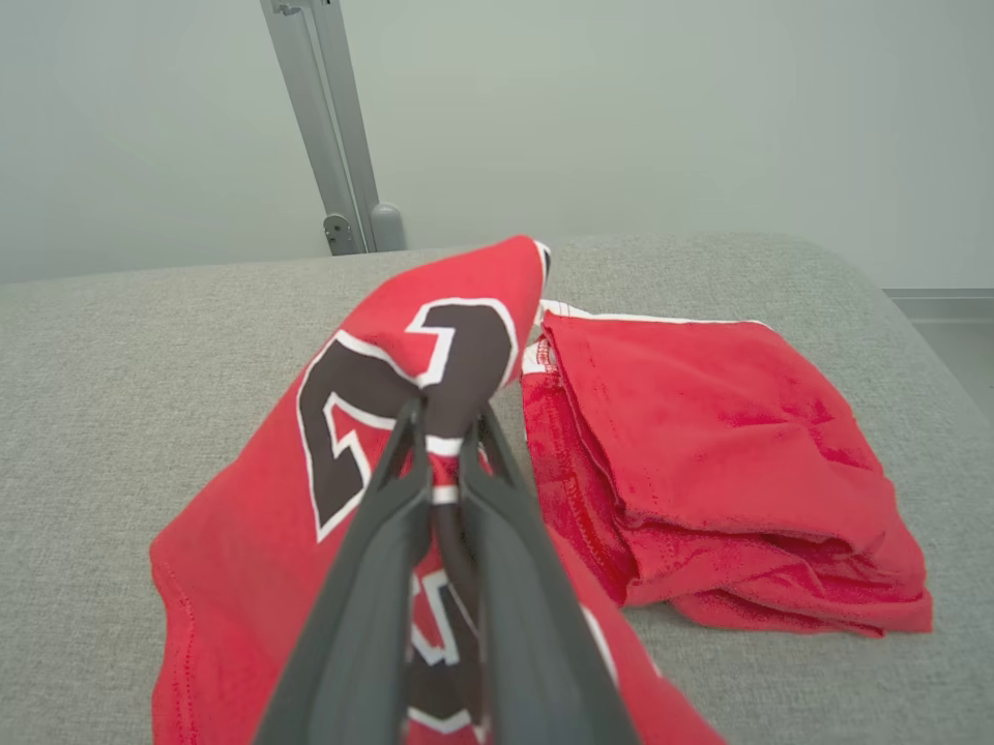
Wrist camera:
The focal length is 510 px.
(1) How far from the camera would you say the shirt is, in m?
Solution: 0.232 m
(2) Edge to edge, how wide is the shirt, in m?
Solution: 0.150 m
